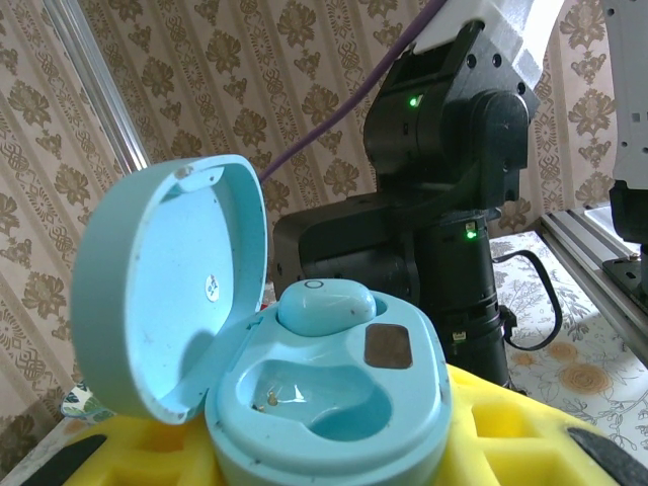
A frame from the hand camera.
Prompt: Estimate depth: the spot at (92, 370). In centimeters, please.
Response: 4.9 cm.

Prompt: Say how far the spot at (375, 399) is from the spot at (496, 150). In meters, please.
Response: 0.158 m.

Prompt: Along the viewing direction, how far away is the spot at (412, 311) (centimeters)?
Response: 8.8 cm.

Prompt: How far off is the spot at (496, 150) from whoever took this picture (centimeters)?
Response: 18.5 cm.

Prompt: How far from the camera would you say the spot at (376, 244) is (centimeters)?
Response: 19.6 cm.

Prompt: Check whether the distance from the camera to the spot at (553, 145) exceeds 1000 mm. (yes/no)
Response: No.

